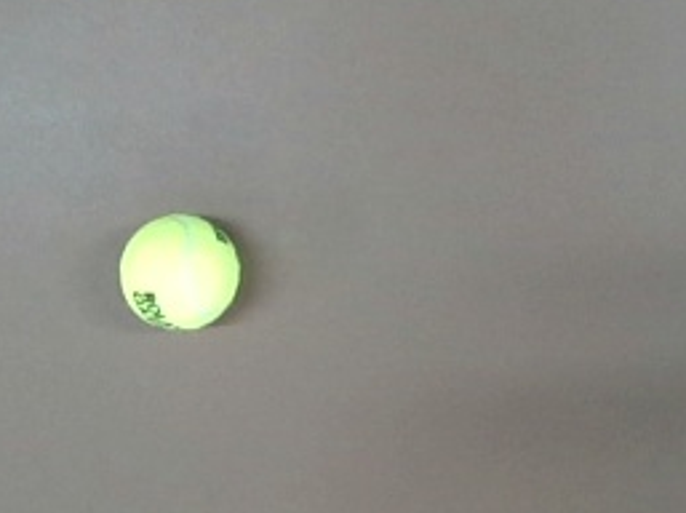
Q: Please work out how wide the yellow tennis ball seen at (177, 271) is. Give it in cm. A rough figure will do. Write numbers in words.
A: seven centimetres
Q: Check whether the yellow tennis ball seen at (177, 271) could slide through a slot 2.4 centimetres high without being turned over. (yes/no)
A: no
